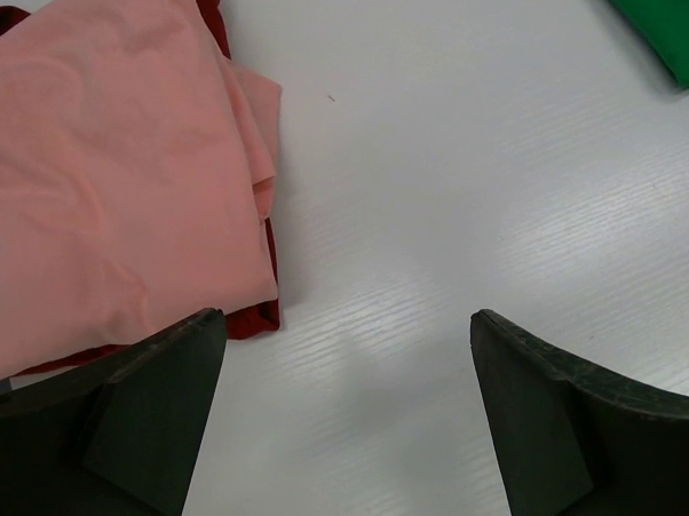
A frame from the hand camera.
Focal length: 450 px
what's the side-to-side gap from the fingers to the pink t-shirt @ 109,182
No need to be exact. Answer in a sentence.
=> To be in line with the pink t-shirt @ 109,182, the fingertips should slide 14 cm left.
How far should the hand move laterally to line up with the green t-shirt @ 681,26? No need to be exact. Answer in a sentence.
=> The lateral offset of the green t-shirt @ 681,26 from the gripper fingertips is 21 cm right.
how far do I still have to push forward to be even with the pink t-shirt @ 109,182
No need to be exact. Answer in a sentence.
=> The remaining forward travel before the fingers are even with the pink t-shirt @ 109,182 is 12 cm.
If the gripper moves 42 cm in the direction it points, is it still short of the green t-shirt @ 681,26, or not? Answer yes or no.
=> No
